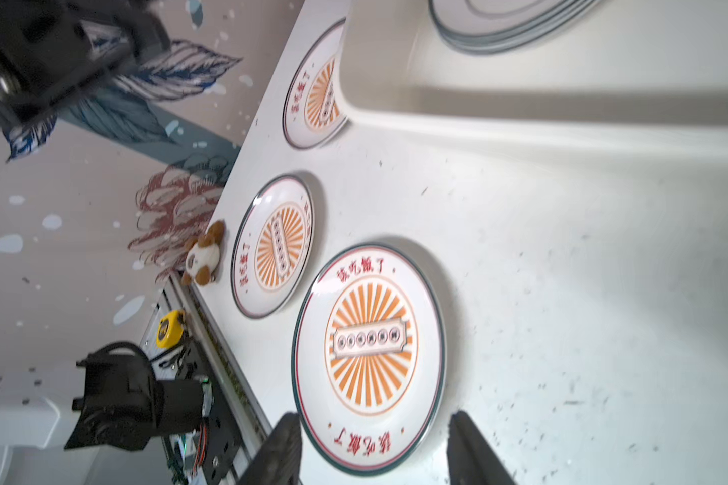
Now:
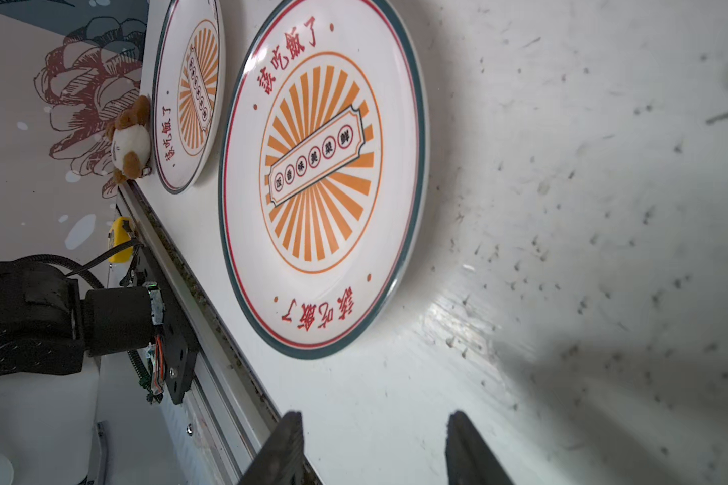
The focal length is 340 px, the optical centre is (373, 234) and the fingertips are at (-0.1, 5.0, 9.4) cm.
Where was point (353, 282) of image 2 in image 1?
[391, 429]
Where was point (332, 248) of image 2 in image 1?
[377, 401]
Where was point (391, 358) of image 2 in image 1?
[409, 483]
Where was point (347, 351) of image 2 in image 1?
[382, 476]
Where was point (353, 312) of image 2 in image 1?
[389, 451]
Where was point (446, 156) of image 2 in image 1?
[453, 370]
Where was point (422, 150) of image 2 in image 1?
[442, 364]
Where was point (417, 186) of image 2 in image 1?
[439, 384]
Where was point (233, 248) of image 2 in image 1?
[299, 378]
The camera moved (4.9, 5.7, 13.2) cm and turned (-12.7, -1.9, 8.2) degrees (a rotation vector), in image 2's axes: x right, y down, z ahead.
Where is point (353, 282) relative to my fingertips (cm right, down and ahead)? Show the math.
Same point in image 1: (391, 429)
Lens distortion: small
With the camera's turn undone = (391, 429) rotated by (12.7, 1.9, -8.2) degrees = (420, 335)
Disparity in x = 420 - 353 = 67 px
Pixels from centre = 420 - 373 = 47 px
Depth = (focal length * move right - pixels from centre * move ahead) / disparity = (340 * 4.9 - 47 * 13.2) / 67 = (1666 - 620.4) / 67 = 1045.6 / 67 = 15.6 cm
Right of the camera = (x - centre x) * depth / focal length = (353 - 373) * 15.6 / 340 = -0.9 cm
Down from the camera = (y - centre y) * depth / focal length = (282 - 234) * 15.6 / 340 = 2.2 cm
From the fingertips = (right, down, depth) - fingertips = (-0.9, 2.2, 15.6) - (-0.1, 5.0, 9.4) = (-0.8, -2.8, 6.2) cm
Is that point where the fingertips would close? no
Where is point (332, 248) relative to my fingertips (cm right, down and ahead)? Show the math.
Same point in image 1: (377, 401)
Lens distortion: small
With the camera's turn undone = (377, 401) rotated by (12.7, 1.9, -8.2) degrees = (404, 313)
Disparity in x = 404 - 332 = 72 px
Pixels from centre = 404 - 373 = 31 px
Depth = (focal length * move right - pixels from centre * move ahead) / disparity = (340 * 4.9 - 31 * 13.2) / 72 = (1666 - 409.2) / 72 = 1256.8 / 72 = 17.5 cm
Right of the camera = (x - centre x) * depth / focal length = (332 - 373) * 17.5 / 340 = -2.1 cm
Down from the camera = (y - centre y) * depth / focal length = (248 - 234) * 17.5 / 340 = 0.7 cm
From the fingertips = (right, down, depth) - fingertips = (-2.1, 0.7, 17.5) - (-0.1, 5.0, 9.4) = (-2.0, -4.3, 8.1) cm
Is that point where the fingertips would close? no
